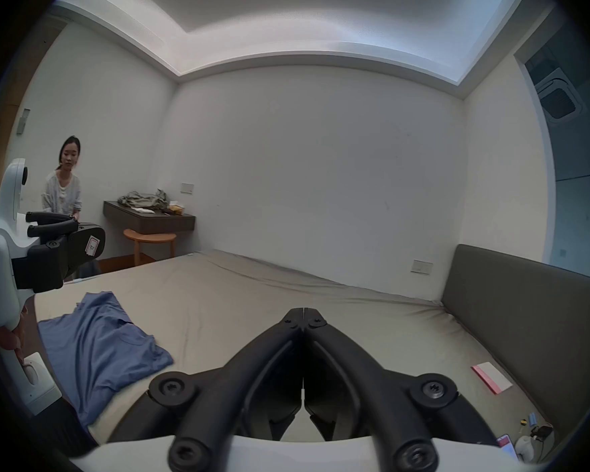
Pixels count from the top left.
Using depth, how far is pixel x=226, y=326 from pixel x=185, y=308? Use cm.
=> ~21 cm
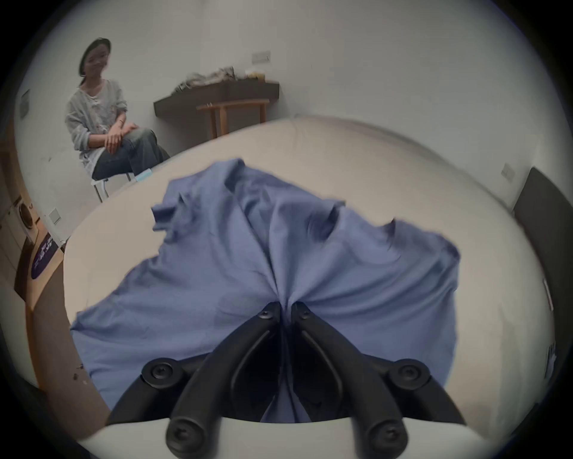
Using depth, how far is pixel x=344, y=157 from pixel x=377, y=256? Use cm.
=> ~38 cm
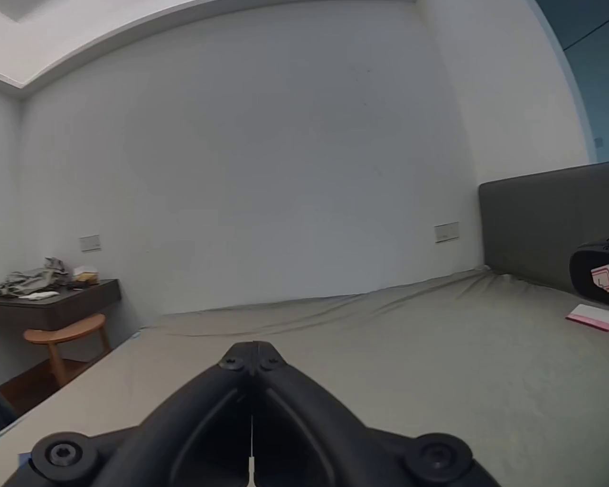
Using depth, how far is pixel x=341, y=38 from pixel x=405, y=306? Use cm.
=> ~155 cm
